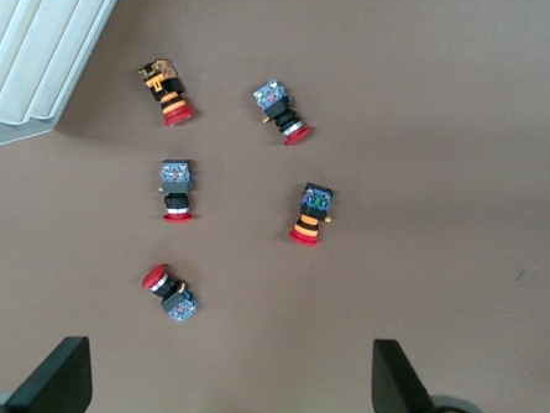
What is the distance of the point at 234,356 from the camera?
0.70m

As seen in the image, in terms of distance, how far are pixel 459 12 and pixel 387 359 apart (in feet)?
1.80

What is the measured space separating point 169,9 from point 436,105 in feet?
1.15

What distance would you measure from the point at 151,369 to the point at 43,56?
452 millimetres

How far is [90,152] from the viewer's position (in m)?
0.61

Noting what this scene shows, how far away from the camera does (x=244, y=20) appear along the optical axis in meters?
0.57

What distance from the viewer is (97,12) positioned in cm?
54.2

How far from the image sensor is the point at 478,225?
0.65m

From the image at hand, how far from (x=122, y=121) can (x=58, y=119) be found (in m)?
0.08

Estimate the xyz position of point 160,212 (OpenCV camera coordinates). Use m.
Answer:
(-0.153, 0.007, 0.636)

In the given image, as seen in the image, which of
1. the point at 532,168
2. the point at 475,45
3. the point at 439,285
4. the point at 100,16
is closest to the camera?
the point at 100,16

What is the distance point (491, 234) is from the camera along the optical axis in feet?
2.13

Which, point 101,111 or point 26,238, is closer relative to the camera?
point 101,111

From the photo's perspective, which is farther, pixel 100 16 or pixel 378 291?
pixel 378 291

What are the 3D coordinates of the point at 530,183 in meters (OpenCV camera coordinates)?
(0.334, -0.030, 0.632)

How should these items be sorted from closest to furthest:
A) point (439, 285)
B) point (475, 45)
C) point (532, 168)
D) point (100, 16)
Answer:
point (100, 16) < point (475, 45) < point (532, 168) < point (439, 285)

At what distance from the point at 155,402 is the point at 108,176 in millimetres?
345

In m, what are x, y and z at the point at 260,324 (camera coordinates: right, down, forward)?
(-0.021, 0.166, 0.682)

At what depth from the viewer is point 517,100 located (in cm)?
60.2

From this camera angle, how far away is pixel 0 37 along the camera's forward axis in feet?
1.23

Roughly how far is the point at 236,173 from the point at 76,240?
0.785ft

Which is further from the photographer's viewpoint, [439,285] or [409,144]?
[439,285]

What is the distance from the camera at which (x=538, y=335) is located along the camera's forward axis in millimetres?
693
